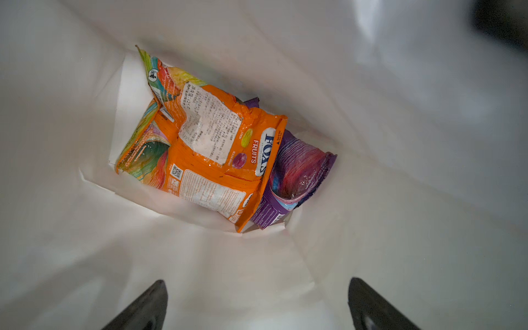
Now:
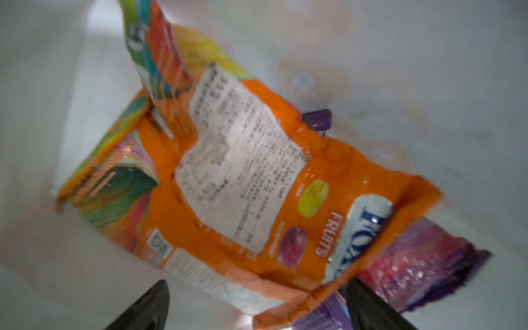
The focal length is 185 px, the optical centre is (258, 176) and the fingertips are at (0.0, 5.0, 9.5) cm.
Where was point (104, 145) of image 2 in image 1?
[139, 131]
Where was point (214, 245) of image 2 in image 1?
[201, 162]
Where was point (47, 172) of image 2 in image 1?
[106, 154]
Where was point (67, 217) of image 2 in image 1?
[121, 178]
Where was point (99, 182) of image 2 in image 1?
[138, 152]
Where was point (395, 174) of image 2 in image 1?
[275, 116]
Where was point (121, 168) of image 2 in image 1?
[148, 143]
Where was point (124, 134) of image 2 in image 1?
[148, 123]
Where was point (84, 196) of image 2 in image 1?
[131, 162]
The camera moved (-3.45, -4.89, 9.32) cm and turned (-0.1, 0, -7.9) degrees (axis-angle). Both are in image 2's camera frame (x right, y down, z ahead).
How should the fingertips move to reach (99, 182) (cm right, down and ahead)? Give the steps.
In image 1: (138, 152)
Lens distortion: small
Corrected for the turn = (138, 152) rotated by (0.1, 0, 7.9) degrees = (142, 135)
Parallax in y = 135 - 182 = -47 px
Pixels from centre = 135 - 176 = -41 px
Depth = (focal length · move down - pixels from centre · move ahead) / parallax = (185 · (-4.89) - (-41) · 9.32) / (-47) = (-904.65 - (-382.12)) / (-47) = -522.53 / (-47) = 11.1 cm
Right of the camera = (x - centre x) · depth / focal length = (99 - 258) · 11.1 / 185 = -9.5 cm
Down from the camera = (y - centre y) · depth / focal length = (182 - 176) · 11.1 / 185 = 0.4 cm
From the fingertips = (right, down, depth) - fingertips = (-9.5, 0.4, 11.1) - (0.0, 5.0, 9.5) = (-9.5, -4.6, 1.6) cm
Between the fingers? no
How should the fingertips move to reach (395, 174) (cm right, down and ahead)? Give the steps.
In image 1: (275, 116)
Lens distortion: small
Corrected for the turn = (275, 116) rotated by (0.1, 0, 7.9) degrees = (283, 119)
Parallax in x = 283 - 395 = -112 px
Pixels from centre = 283 - 258 = 25 px
Depth = (focal length · move right - pixels from centre · move ahead) / parallax = (185 · (-3.45) - 25 · 9.32) / (-112) = (-638.25 - 233) / (-112) = -871.25 / (-112) = 7.8 cm
Right of the camera = (x - centre x) · depth / focal length = (395 - 258) · 7.8 / 185 = 5.8 cm
Down from the camera = (y - centre y) · depth / focal length = (174 - 176) · 7.8 / 185 = -0.1 cm
From the fingertips = (right, down, depth) - fingertips = (5.8, -0.1, 7.8) - (0.0, 5.0, 9.5) = (5.8, -5.1, -1.7) cm
Between the fingers? no
